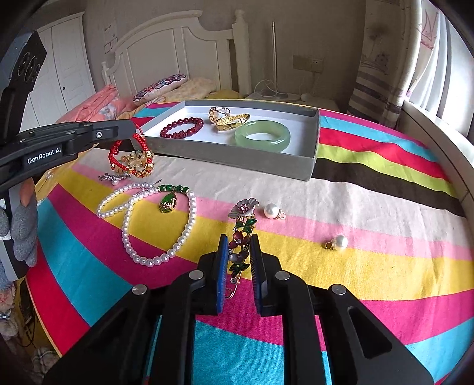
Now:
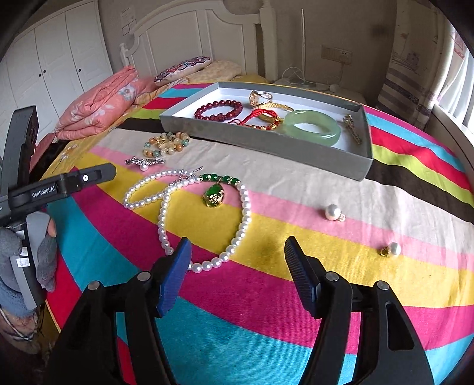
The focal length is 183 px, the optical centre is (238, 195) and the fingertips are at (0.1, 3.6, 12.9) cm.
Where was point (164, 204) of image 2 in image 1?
[128, 212]
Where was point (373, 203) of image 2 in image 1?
[320, 200]
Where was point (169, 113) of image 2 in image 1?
[139, 132]
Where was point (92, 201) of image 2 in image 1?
[72, 213]
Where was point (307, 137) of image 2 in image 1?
[256, 145]
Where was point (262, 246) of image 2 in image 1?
[204, 244]
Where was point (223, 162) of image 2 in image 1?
[179, 174]
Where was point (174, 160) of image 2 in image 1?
[139, 175]
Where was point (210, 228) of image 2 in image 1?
[162, 230]
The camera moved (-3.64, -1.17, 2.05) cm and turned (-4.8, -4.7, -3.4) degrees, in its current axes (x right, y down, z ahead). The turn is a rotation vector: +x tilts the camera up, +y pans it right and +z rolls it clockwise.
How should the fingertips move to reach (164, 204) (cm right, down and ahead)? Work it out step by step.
Match in image 1: (128, 212)
Lens distortion: too large to triangulate
Estimated depth ~ 16.3 cm
Right of the camera ~ -6.9 cm
Down from the camera ~ 0.9 cm
From the fingertips = (right, down, depth) - fingertips = (-6.9, 0.9, 16.3) - (0.1, 3.6, 12.9) = (-7.0, -2.7, 3.4) cm
Between the fingers? no
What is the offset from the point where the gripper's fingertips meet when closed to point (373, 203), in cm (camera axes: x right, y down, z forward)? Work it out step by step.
Match in image 1: (320, 200)
Lens distortion: too large to triangulate
Estimated depth ~ 14.3 cm
Right of the camera ~ 13.2 cm
Down from the camera ~ 0.8 cm
From the fingertips = (right, down, depth) - fingertips = (13.2, 0.8, 14.3) - (0.1, 3.6, 12.9) = (13.1, -2.8, 1.4) cm
Between the fingers? no
